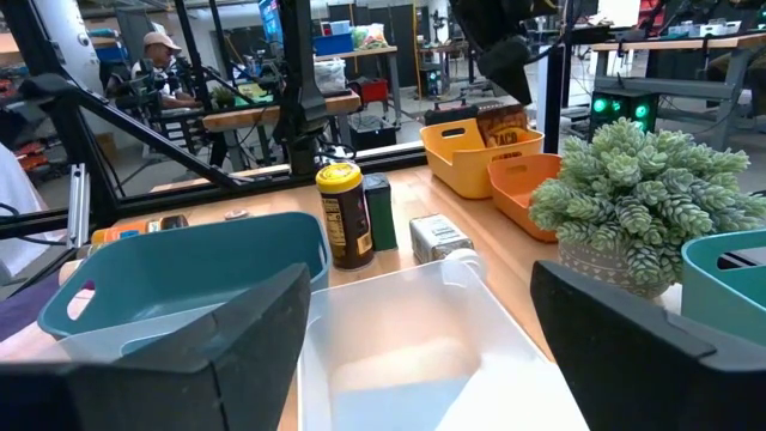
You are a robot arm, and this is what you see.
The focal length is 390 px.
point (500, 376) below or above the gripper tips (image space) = below
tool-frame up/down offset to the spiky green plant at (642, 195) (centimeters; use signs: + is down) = +2.7
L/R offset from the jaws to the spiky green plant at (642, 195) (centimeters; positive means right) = +17.6
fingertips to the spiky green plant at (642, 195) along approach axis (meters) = 0.170
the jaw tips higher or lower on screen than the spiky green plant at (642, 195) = lower
